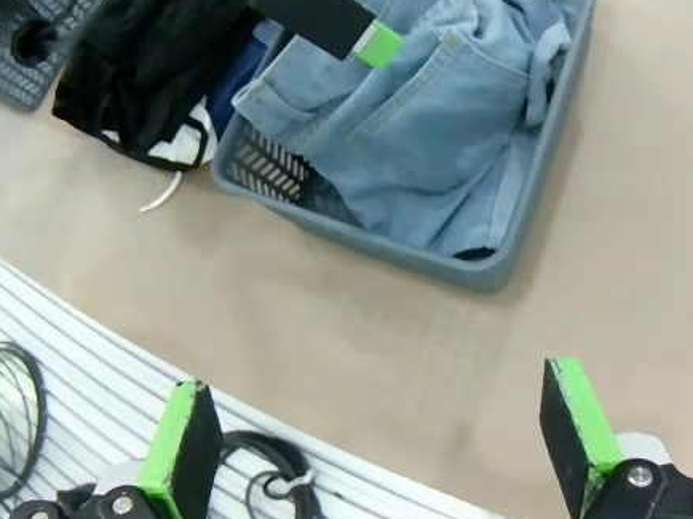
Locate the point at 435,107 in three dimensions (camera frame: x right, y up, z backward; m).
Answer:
(0.061, 0.106, -0.392)

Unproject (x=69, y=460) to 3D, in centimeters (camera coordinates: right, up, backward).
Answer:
(-38.9, -27.9, -71.3)

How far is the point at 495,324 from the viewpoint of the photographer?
1.457 ft

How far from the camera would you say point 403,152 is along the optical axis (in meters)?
0.42

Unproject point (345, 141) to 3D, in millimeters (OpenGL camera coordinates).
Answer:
(-1, 86, -421)

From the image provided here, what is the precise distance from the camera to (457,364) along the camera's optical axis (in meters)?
0.45

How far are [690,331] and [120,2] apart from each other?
0.63 m

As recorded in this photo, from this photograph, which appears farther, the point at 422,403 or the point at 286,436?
the point at 286,436

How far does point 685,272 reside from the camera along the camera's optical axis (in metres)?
0.40

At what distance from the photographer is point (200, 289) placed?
21.23 inches

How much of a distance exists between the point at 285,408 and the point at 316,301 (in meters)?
0.10

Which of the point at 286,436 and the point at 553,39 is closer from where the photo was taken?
the point at 553,39

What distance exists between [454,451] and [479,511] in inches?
6.56

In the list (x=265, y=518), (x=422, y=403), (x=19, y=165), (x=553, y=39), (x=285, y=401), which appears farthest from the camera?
(x=19, y=165)

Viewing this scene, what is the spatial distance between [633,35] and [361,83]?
27.9 centimetres

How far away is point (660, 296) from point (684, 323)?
0.03 m

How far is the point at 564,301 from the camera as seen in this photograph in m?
0.43

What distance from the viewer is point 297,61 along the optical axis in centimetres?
37.9

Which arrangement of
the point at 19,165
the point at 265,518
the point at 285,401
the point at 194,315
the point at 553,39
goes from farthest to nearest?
the point at 19,165 → the point at 265,518 → the point at 194,315 → the point at 285,401 → the point at 553,39

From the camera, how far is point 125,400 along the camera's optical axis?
0.70m

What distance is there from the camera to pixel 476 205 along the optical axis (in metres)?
0.45

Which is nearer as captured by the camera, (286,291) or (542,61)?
(542,61)

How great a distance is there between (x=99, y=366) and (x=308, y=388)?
15.48 inches
